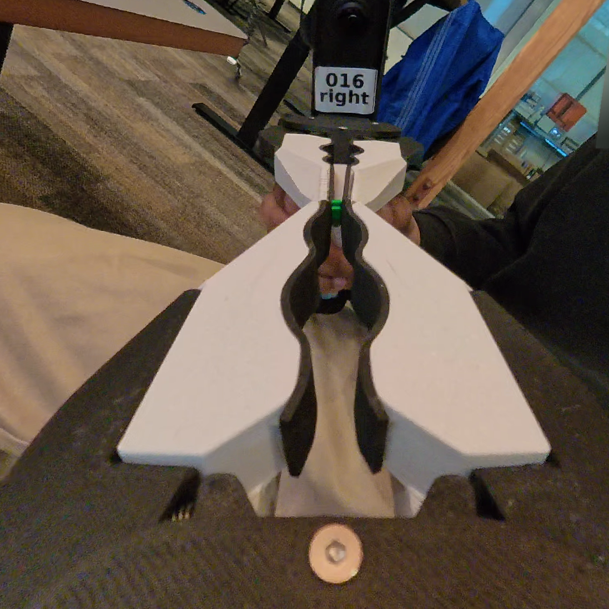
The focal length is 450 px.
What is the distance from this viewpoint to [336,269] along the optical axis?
0.268 meters

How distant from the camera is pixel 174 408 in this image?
0.247 ft

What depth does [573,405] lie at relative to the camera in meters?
0.071

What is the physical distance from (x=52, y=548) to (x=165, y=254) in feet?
1.018

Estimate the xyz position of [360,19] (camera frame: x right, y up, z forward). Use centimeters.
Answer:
(3.3, 16.7, 23.9)

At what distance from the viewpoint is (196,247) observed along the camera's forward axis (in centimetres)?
135.9

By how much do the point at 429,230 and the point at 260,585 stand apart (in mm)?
340

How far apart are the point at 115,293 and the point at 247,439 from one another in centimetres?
27.1

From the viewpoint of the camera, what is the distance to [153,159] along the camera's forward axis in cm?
155.1

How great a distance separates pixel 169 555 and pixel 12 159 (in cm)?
142.5

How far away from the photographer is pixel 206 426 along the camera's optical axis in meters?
0.072

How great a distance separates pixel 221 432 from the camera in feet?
0.234

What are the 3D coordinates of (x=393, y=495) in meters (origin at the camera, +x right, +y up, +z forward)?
(0.057, -0.115, 0.293)

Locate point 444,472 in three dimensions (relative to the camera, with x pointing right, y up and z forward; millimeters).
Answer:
(21, -24, 67)

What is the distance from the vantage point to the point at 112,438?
72 mm

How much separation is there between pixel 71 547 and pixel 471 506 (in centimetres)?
5.0

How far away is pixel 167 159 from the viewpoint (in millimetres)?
1607
